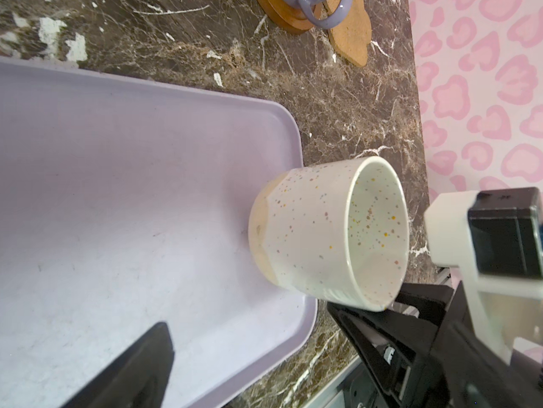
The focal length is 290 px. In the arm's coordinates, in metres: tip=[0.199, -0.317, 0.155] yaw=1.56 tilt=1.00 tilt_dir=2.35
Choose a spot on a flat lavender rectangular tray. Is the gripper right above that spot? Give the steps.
Flat lavender rectangular tray: at (40, 186)
Going straight down, the gripper lands at: (140, 287)
Gap right in the picture: about -0.056 m
Gap up in the picture: about 0.057 m
Picture right, in the arm's axes = (cos(yaw), sin(yaw)) = (cos(1.56), sin(1.56)) = (0.011, 1.000)
Picture up, in the arm's axes = (-sin(yaw), cos(yaw)) = (-1.000, 0.011)
Move = gap right * picture right + gap up * picture up = -0.056 * (0.011, 1.000) + 0.057 * (-1.000, 0.011) = (-0.058, -0.055) m
New position = tip + move = (0.199, -0.317) + (-0.058, -0.055) = (0.141, -0.372) m
Length of the move = sqrt((-0.058)^2 + (-0.055)^2) = 0.080 m
Lined up (within 0.02 m)? 0.080 >= 0.02, so no
